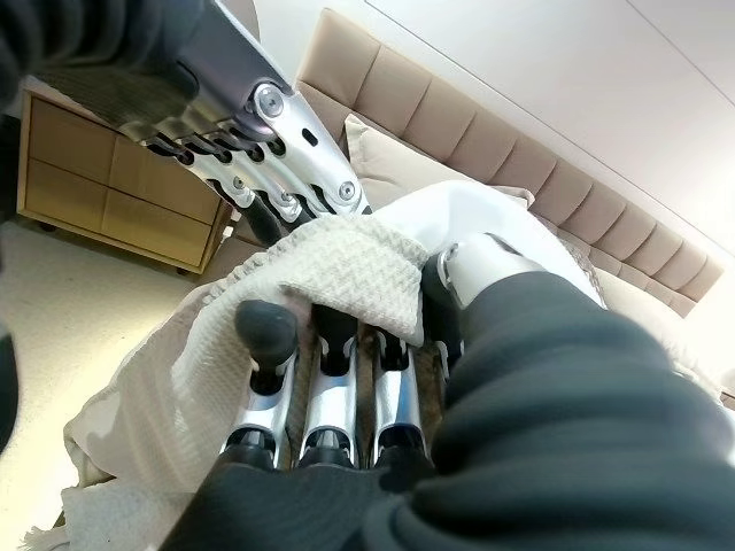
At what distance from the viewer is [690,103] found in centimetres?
129.2

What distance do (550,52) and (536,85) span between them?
0.342 ft

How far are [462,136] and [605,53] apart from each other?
601 millimetres

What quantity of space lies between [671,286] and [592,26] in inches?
42.56

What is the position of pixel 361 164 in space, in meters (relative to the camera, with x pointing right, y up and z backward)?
(-0.005, 0.342, -1.011)

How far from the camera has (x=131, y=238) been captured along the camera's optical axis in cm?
90.3

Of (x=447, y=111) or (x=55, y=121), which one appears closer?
(x=55, y=121)

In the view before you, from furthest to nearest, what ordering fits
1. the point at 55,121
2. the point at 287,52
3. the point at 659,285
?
the point at 659,285 > the point at 287,52 > the point at 55,121

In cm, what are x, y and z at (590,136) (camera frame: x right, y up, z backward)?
(85.9, 55.2, -131.6)

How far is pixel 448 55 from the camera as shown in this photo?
1150 mm

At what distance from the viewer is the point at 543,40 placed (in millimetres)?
1163

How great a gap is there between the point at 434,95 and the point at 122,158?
886 mm

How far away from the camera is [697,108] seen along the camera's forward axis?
130.0 cm

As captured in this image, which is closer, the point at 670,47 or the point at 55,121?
the point at 55,121

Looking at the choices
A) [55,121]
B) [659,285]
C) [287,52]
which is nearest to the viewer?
[55,121]

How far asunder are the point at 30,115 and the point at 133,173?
0.23 metres

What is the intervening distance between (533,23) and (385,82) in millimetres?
555

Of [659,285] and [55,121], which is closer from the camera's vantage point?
[55,121]

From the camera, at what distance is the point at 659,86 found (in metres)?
1.26

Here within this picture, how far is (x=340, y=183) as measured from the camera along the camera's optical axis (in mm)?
103

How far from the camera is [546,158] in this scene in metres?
1.21

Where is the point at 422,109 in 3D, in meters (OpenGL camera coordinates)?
(0.186, 0.543, -1.093)

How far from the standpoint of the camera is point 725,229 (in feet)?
5.09
